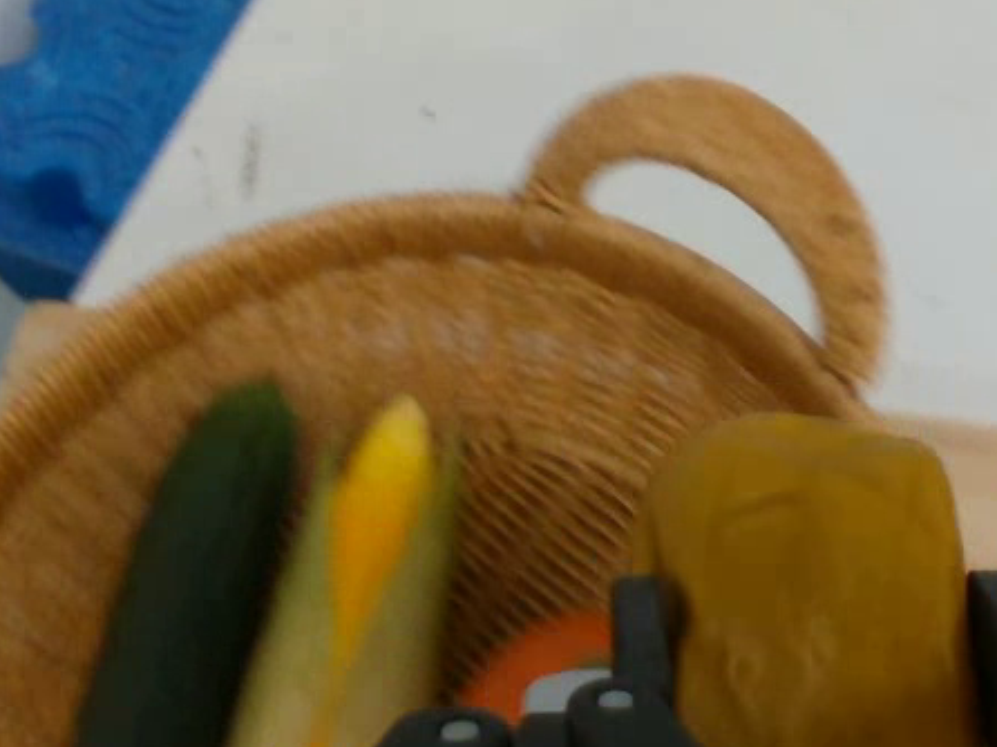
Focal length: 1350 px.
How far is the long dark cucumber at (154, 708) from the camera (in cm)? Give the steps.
Actual size ≈ 3.6 cm
Endpoints: (90, 691), (224, 727)
Apparent size = √((224 − 90)² + (727 − 691)²) = 139 px
Depth = focal length × actual size ÷ apparent size = 1350 × 3.6 ÷ 139 = 35.0 cm
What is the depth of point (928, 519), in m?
0.18
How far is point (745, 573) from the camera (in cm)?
18.2
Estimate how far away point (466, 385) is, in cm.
41.8
